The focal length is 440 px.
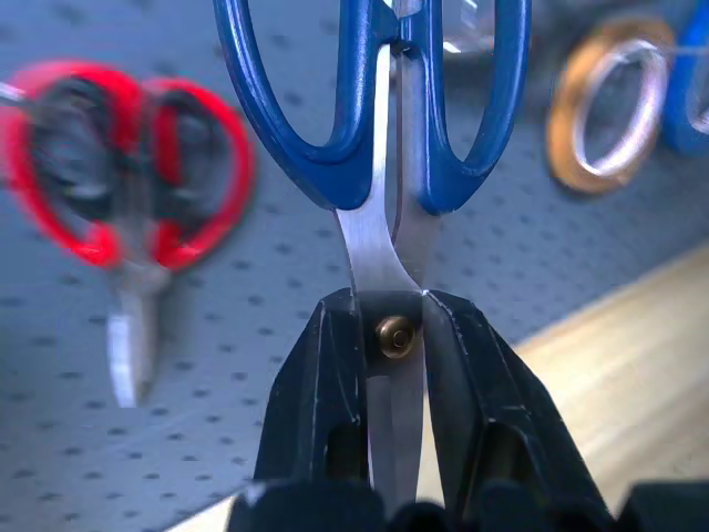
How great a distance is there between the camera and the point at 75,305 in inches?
7.63

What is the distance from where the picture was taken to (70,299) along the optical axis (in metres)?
0.19

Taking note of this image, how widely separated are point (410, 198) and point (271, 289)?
0.15m

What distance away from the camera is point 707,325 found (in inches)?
14.33

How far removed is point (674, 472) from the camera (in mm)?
278

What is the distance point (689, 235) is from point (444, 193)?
1.470 ft

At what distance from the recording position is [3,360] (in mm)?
195

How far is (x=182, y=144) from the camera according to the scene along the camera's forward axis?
0.18 metres

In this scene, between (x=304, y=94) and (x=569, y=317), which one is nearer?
(x=304, y=94)

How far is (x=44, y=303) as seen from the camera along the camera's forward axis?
18.8 centimetres

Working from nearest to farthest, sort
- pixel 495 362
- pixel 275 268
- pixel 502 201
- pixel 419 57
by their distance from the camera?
1. pixel 495 362
2. pixel 419 57
3. pixel 275 268
4. pixel 502 201

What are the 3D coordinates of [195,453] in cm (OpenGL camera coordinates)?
(-10.2, -11.9, -27.8)

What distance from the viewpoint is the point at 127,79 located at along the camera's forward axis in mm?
158

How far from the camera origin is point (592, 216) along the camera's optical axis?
0.33 meters

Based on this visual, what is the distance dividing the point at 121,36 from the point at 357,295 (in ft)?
0.45

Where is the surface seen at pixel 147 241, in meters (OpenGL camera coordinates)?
(-0.089, 0.012, -0.187)

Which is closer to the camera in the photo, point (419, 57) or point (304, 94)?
point (419, 57)

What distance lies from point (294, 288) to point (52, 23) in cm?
15.2

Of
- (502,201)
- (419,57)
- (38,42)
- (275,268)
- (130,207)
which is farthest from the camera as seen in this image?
(502,201)

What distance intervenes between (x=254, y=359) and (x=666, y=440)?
281 mm

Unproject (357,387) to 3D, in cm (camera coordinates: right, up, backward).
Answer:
(0.0, -1.9, -6.9)

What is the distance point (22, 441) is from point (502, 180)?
0.989 feet

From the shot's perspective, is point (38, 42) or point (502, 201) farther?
point (502, 201)
